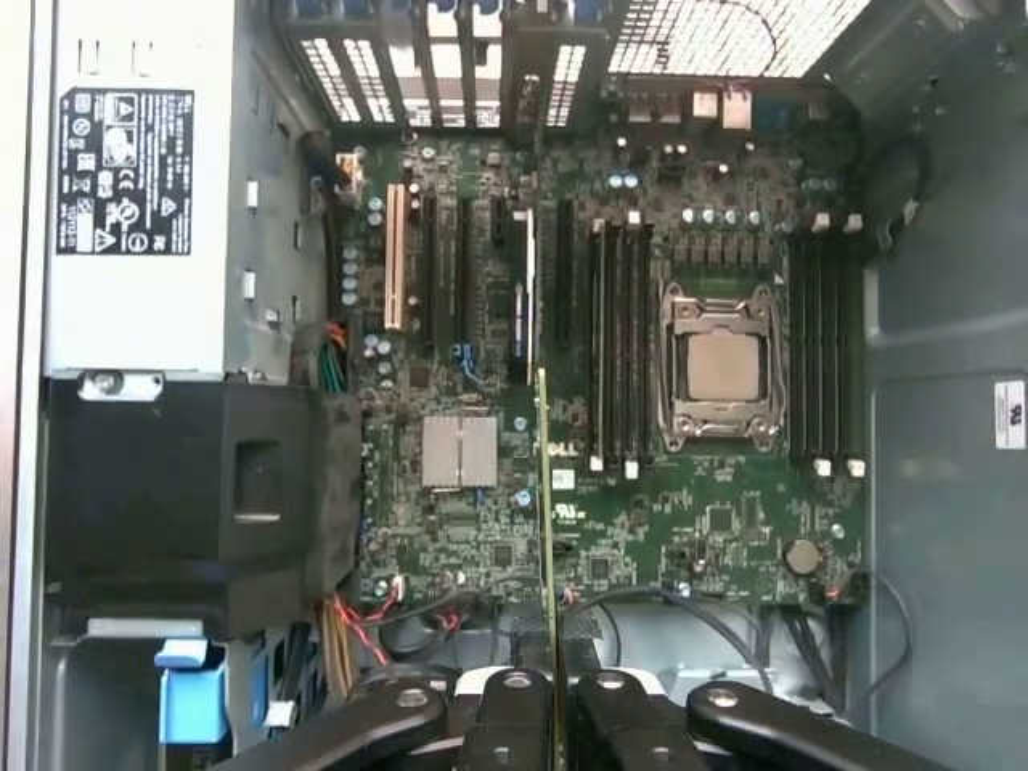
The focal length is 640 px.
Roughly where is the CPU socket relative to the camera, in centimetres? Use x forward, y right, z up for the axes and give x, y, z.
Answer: 38.2, 12.8, 0.6
